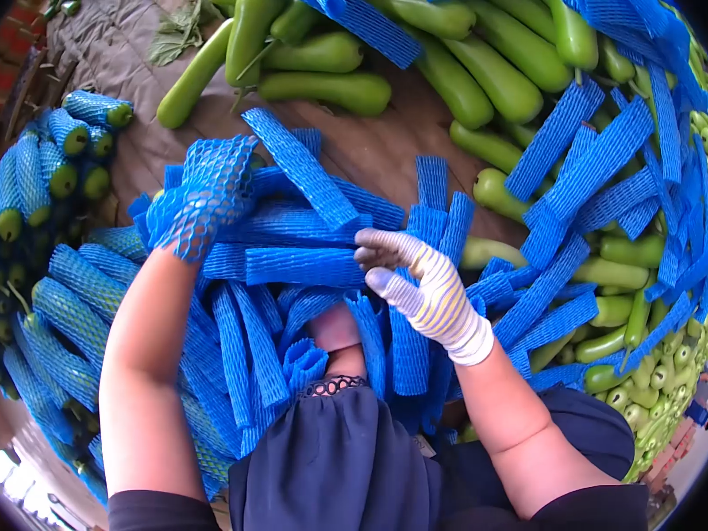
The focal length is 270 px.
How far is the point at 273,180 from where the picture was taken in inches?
14.40

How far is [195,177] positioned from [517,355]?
1.921 ft

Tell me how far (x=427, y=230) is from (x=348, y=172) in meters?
0.16

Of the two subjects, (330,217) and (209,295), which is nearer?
(330,217)

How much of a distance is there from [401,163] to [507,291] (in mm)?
276

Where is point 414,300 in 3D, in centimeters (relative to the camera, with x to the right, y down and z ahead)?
(5.0, 2.9, 22.2)

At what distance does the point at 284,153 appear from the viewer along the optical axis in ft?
1.09

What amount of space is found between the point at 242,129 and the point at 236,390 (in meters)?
0.42

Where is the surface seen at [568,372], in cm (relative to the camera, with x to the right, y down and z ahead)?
(48.5, 24.5, 43.5)

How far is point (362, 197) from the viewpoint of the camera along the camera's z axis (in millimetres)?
391

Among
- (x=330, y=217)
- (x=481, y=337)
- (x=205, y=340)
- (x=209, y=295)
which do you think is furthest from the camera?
(x=209, y=295)

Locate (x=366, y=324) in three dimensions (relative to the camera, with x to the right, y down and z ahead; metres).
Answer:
(0.017, 0.078, 0.353)

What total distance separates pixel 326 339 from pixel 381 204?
0.733 feet

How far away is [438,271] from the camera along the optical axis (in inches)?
8.90

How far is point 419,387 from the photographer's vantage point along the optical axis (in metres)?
0.37

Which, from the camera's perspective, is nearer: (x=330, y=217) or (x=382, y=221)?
(x=330, y=217)

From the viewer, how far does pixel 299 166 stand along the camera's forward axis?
33.2cm

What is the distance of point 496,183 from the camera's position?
1.313 ft

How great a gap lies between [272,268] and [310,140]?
21.2 centimetres

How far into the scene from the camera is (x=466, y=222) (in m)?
0.39

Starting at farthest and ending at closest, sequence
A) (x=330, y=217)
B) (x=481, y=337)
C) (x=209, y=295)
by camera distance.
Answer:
(x=209, y=295)
(x=330, y=217)
(x=481, y=337)

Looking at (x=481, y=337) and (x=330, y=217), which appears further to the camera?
(x=330, y=217)

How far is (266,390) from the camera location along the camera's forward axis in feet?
1.06
